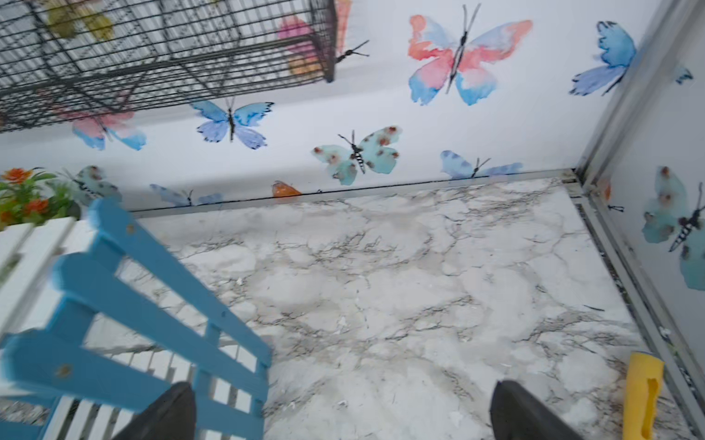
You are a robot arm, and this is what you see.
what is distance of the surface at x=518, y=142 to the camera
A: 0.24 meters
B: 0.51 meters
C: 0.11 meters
B: 0.51 meters
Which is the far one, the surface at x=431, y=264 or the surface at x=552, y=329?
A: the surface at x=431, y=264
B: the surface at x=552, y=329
A: the surface at x=431, y=264
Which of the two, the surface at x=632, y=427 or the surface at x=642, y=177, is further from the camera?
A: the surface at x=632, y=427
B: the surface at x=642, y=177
B: the surface at x=642, y=177
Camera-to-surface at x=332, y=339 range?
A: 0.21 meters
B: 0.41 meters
B: 0.41 meters
